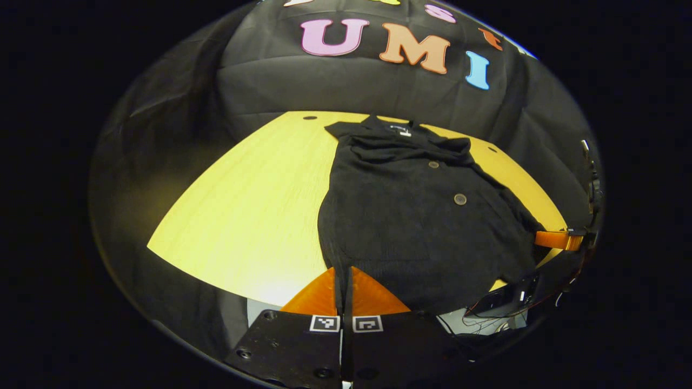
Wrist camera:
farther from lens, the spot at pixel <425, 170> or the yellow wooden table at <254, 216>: The spot at pixel <425, 170>.
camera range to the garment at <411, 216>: 8.3 inches.
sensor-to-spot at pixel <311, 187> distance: 9.7 inches.
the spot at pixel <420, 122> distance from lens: 28.6 inches.
